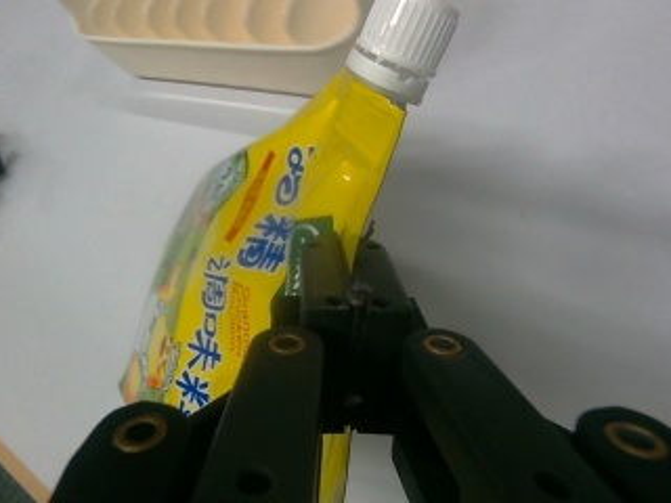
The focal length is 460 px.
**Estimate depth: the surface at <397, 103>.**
about 102 mm

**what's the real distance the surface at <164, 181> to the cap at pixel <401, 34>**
about 233 mm

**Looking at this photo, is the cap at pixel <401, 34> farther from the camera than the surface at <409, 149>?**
no

